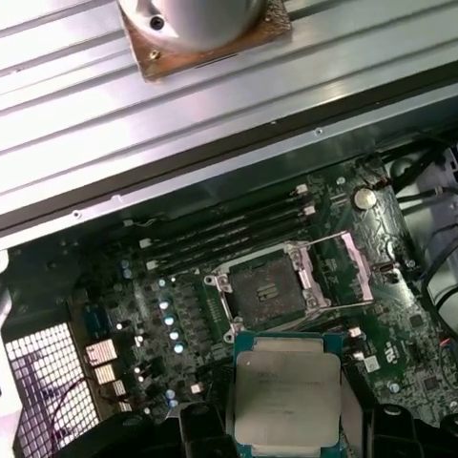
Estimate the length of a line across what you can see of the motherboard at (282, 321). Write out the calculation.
Actual span ≈ 28.9 cm
Opposite edges: (95, 372), (412, 287)
Span in pixels = √((412 - 95)² + (372 - 287)²) = 328 px
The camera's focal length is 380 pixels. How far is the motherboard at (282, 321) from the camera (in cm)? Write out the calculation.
Depth = focal length · actual span / span in pixels = 380 · 28.9 / 328 = 33.5 cm
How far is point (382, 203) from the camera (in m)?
0.354
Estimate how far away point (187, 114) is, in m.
0.378
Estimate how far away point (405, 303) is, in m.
0.350
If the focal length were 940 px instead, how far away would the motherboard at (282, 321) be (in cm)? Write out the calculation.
Depth = focal length · actual span / span in pixels = 940 · 28.9 / 328 = 82.8 cm
